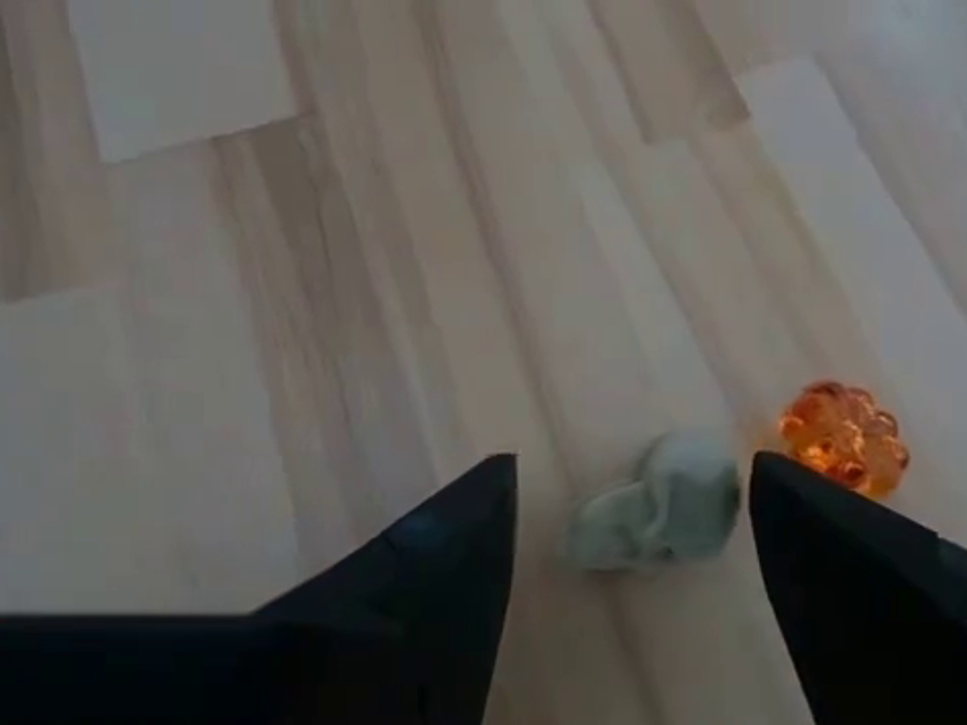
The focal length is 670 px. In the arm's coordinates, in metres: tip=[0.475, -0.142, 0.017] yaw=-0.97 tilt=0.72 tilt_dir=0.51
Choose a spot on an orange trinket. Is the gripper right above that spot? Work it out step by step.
Orange trinket: at (847, 436)
Where the gripper would land: (616, 495)
Error right in the image ≈ 0.041 m
Error up in the image ≈ 0.011 m
Image right, in the arm's axes = (cos(yaw), sin(yaw)) = (cos(-0.97), sin(-0.97)) = (0.565, -0.825)
Image up, in the arm's axes = (-sin(yaw), cos(yaw)) = (0.825, 0.565)
Move = error right · image right + error up · image up = 0.041 · (0.565, -0.825) + 0.011 · (0.825, 0.565) = (0.032, -0.028) m
New position = tip + move = (0.475, -0.142) + (0.032, -0.028) = (0.507, -0.170) m
Length of the move = √(0.032² + (-0.028)²) = 0.043 m
Lined up (within 0.02 m)? 0.043 ≥ 0.02, so no
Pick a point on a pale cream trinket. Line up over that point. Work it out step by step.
Pale cream trinket: at (654, 506)
Where the gripper would land: (616, 495)
Error right in the image ≈ 0.006 m
Error up in the image ≈ -0.002 m
Image right, in the arm's axes = (cos(yaw), sin(yaw)) = (cos(-0.97), sin(-0.97)) = (0.565, -0.825)
Image up, in the arm's axes = (-sin(yaw), cos(yaw)) = (0.825, 0.565)
Move = error right · image right + error up · image up = 0.006 · (0.565, -0.825) + (-0.002) · (0.825, 0.565) = (0.002, -0.006) m
New position = tip + move = (0.475, -0.142) + (0.002, -0.006) = (0.477, -0.148) m
Length of the move = √(0.002² + (-0.006)²) = 0.006 m
Lined up already (within 0.02 m)? 0.006 < 0.02, so yes
